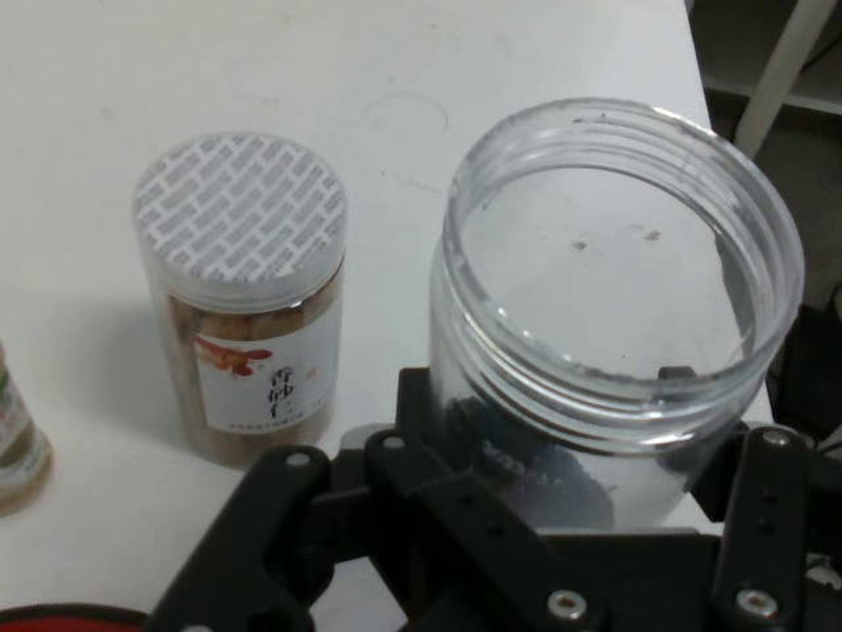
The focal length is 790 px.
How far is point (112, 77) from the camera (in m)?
0.46
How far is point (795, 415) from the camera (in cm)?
100.3
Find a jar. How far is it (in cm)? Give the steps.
Location: (241, 213)
Endpoints: (159, 316), (340, 273)
Size in pixels = sqrt((340 - 159)**2 + (316 - 273)**2) = 186 px
True size ~ 6.0 cm
Distance = focal length * true size / size in pixels = 790 * 6.0 / 186 = 25.5 cm
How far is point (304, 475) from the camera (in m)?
0.13
